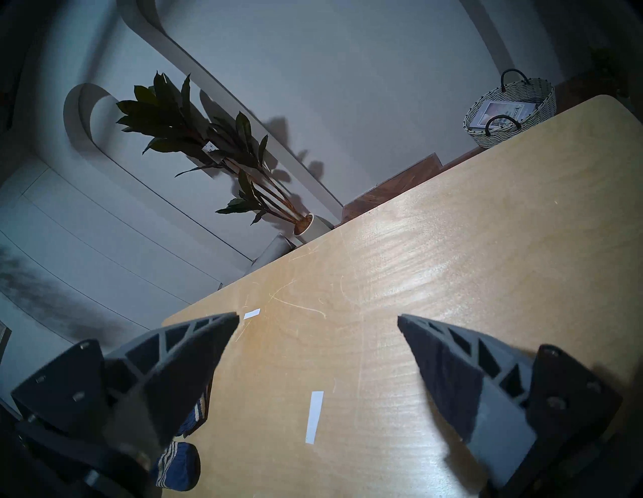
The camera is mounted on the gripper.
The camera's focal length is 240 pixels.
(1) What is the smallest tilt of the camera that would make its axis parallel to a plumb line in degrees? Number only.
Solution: 59
